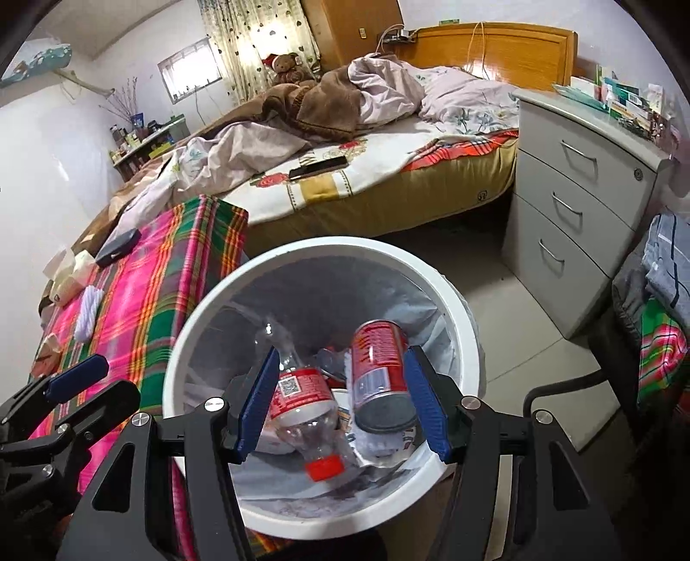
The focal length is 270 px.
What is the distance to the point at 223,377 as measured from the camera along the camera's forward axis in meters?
0.238

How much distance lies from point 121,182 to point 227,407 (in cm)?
277.8

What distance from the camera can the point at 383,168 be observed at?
22.41 inches

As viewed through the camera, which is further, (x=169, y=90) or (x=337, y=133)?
(x=169, y=90)

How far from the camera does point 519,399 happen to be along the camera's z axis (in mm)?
515

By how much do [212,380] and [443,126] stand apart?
0.852 m

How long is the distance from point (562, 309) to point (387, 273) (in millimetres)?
672

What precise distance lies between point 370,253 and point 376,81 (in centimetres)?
80.8

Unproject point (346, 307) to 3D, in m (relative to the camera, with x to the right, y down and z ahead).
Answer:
(0.008, 0.021, 0.271)

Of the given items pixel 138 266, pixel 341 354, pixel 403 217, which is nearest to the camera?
pixel 341 354

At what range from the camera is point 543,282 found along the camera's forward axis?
603 millimetres

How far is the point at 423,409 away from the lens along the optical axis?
8.5cm

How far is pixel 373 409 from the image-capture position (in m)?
0.157

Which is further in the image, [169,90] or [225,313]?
[169,90]

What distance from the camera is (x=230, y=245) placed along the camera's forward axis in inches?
17.15

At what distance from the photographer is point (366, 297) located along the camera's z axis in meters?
0.253

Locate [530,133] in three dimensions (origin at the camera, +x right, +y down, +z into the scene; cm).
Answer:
(45.9, -36.6, 42.8)

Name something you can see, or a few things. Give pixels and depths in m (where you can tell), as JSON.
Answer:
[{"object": "red can", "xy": [377, 367], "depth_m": 0.175}, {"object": "white trash bin", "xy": [453, 285]}, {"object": "capped plastic bottle", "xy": [308, 414], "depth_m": 0.185}]
